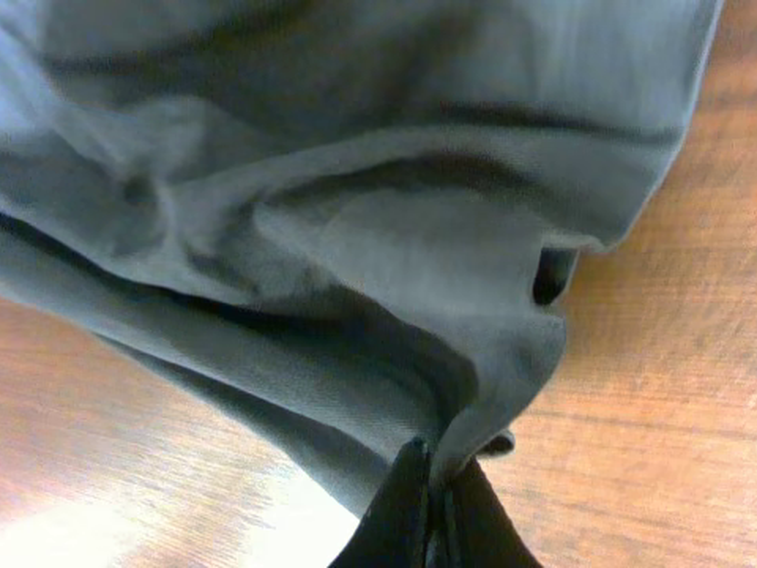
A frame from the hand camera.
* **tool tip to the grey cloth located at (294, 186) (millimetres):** 101
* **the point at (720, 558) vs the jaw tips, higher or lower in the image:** lower
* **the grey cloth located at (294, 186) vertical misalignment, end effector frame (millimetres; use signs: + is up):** 32
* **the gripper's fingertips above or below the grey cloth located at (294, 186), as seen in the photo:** below
